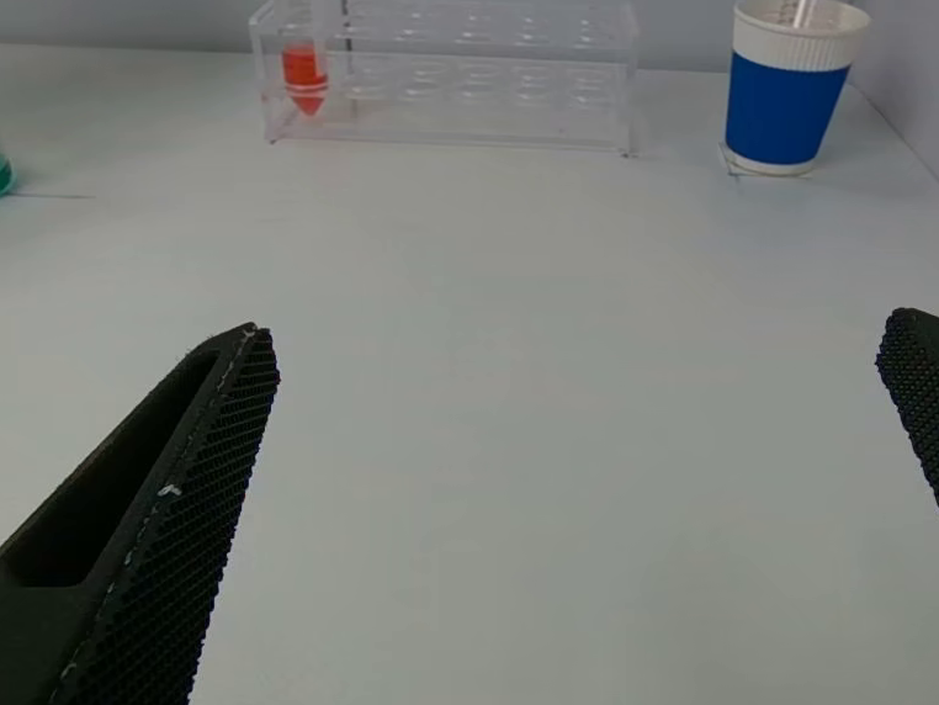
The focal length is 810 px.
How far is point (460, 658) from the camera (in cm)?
23.5
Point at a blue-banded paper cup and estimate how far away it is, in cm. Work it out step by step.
Location: (791, 61)
Edges: (789, 174), (801, 27)
Apparent size = √((801 - 789)² + (174 - 27)²) = 147 px
True size ≈ 9.0 cm
Distance from the camera = focal length × true size / apparent size = 810 × 9.0 / 147 = 49.6 cm
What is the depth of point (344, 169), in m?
0.49
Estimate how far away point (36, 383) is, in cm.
32.4
